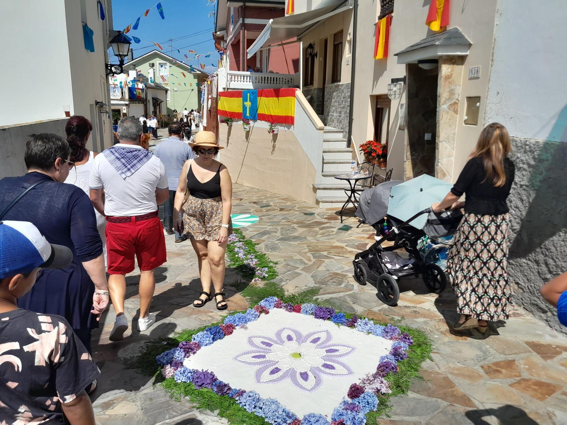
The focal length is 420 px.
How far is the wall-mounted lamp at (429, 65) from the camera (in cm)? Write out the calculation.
Opposite edges: (417, 65), (438, 63)
Actual span ~ 35.5 cm
Span in pixels = sqrt((438 - 417)**2 + (65 - 63)**2) = 21 px
Depth = focal length * actual span / span in pixels = 420 * 35.5 / 21 = 710.0 cm
